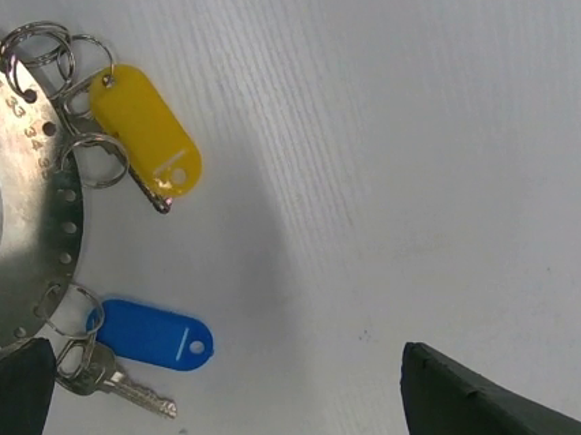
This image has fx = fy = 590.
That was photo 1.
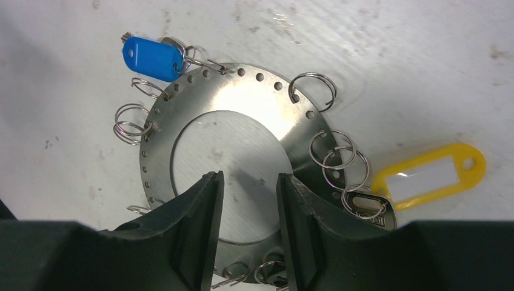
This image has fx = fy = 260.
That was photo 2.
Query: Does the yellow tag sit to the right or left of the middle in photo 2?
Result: right
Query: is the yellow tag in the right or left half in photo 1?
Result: left
